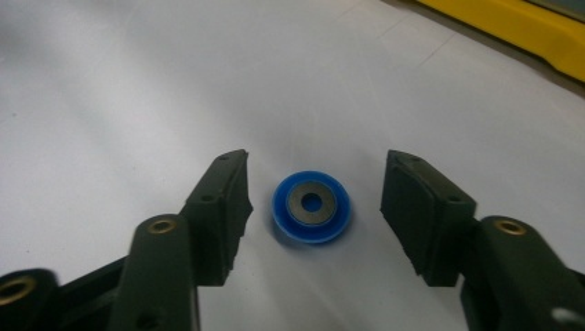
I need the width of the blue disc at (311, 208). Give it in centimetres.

About 2.9 cm.

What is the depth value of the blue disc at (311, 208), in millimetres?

Estimated at 113 mm.

